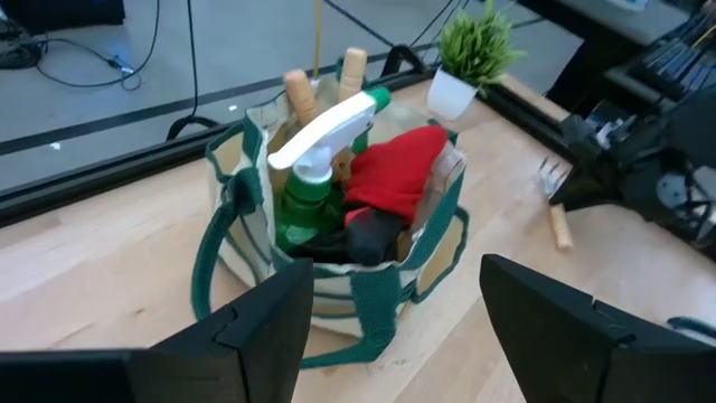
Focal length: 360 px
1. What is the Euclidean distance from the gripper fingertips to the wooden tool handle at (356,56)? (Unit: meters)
0.210
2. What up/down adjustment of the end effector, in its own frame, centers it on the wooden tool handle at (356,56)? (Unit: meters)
0.068 up
